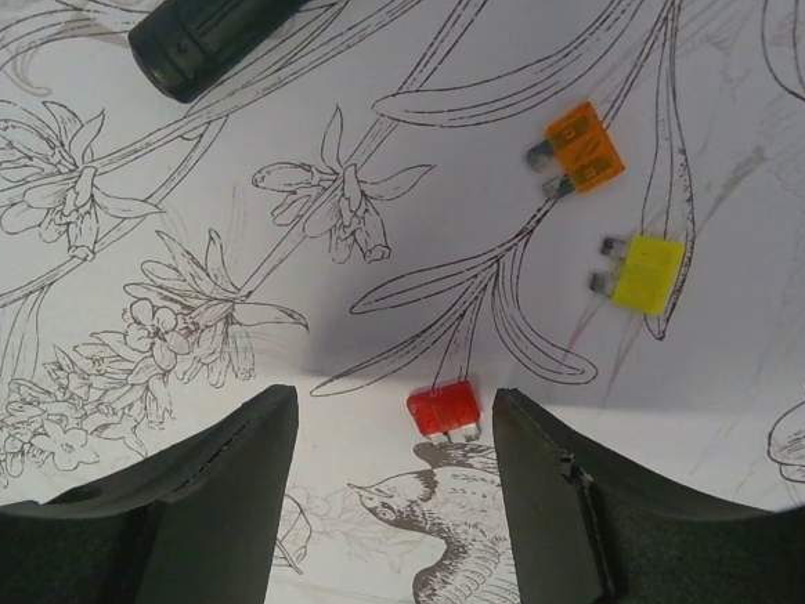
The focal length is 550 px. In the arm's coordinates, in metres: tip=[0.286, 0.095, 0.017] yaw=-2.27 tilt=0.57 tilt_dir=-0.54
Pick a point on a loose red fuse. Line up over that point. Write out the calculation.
Loose red fuse: pixel (444, 411)
Spot straight below the gripper: (387, 384)
Error right in the picture ≈ 0.017 m
Error up in the picture ≈ -0.008 m
Picture right, in the arm's axes = (cos(yaw), sin(yaw)) = (cos(-2.27), sin(-2.27)) = (-0.644, -0.765)
Picture up, in the arm's axes = (-sin(yaw), cos(yaw)) = (0.765, -0.644)
Move = error right × picture right + error up × picture up = 0.017 × (-0.644, -0.765) + (-0.008) × (0.765, -0.644) = (-0.017, -0.008) m
New position = tip + move = (0.286, 0.095) + (-0.017, -0.008) = (0.269, 0.087) m
Length of the move = √((-0.017)² + (-0.008)²) = 0.019 m
Lined up already (within 0.02 m)? 0.019 < 0.02, so yes
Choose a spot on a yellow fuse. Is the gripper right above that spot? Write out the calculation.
Yellow fuse: pixel (643, 271)
Spot straight below the gripper: (387, 384)
Error right in the picture ≈ 0.067 m
Error up in the picture ≈ 0.035 m
Picture right, in the arm's axes = (cos(yaw), sin(yaw)) = (cos(-2.27), sin(-2.27)) = (-0.644, -0.765)
Picture up, in the arm's axes = (-sin(yaw), cos(yaw)) = (0.765, -0.644)
Move = error right × picture right + error up × picture up = 0.067 × (-0.644, -0.765) + 0.035 × (0.765, -0.644) = (-0.016, -0.074) m
New position = tip + move = (0.286, 0.095) + (-0.016, -0.074) = (0.270, 0.021) m
Length of the move = √((-0.016)² + (-0.074)²) = 0.076 m
Lined up (within 0.02 m)? 0.076 ≥ 0.02, so no
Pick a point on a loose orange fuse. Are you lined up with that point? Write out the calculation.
Loose orange fuse: pixel (577, 147)
Spot straight below the gripper: (387, 384)
Error right in the picture ≈ 0.047 m
Error up in the picture ≈ 0.065 m
Picture right, in the arm's axes = (cos(yaw), sin(yaw)) = (cos(-2.27), sin(-2.27)) = (-0.644, -0.765)
Picture up, in the arm's axes = (-sin(yaw), cos(yaw)) = (0.765, -0.644)
Move = error right × picture right + error up × picture up = 0.047 × (-0.644, -0.765) + 0.065 × (0.765, -0.644) = (0.019, -0.078) m
New position = tip + move = (0.286, 0.095) + (0.019, -0.078) = (0.305, 0.017) m
Length of the move = √(0.019² + (-0.078)²) = 0.080 m
Lined up (within 0.02 m)? 0.080 ≥ 0.02, so no
